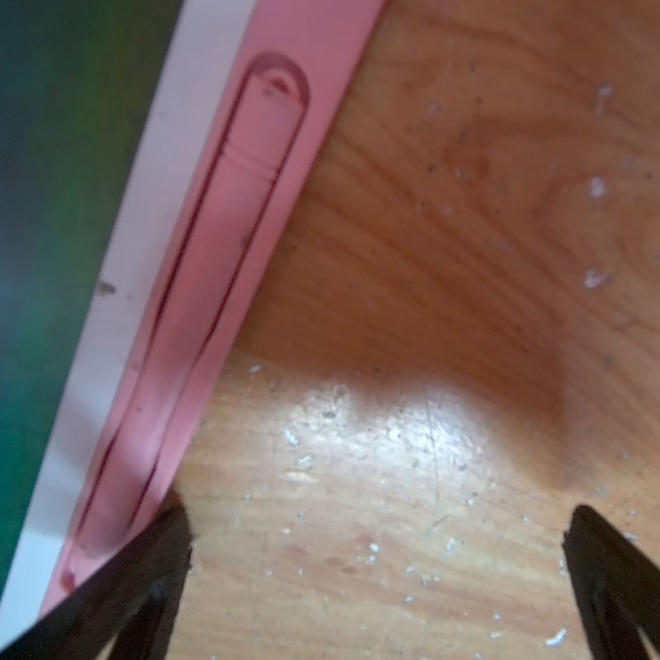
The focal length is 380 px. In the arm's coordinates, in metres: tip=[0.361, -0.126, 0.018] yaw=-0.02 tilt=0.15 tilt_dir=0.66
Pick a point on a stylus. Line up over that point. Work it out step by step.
Stylus: at (237, 234)
Going straight down, the gripper lands at: (373, 521)
Offset right in the image: about -0.024 m
Offset up in the image: about 0.070 m
Image right, in the arm's axes = (cos(yaw), sin(yaw)) = (cos(-0.02), sin(-0.02)) = (1.000, -0.020)
Image up, in the arm's axes = (-sin(yaw), cos(yaw)) = (0.020, 1.000)
Move = offset right * image right + offset up * image up = -0.024 * (1.000, -0.020) + 0.070 * (0.020, 1.000) = (-0.023, 0.070) m
Target = tip + move = (0.361, -0.126) + (-0.023, 0.070) = (0.338, -0.056) m
Distance to move = sqrt((-0.023)^2 + 0.070^2) = 0.074 m
Lined up before the move (within 0.02 m)? 0.074 >= 0.02, so no
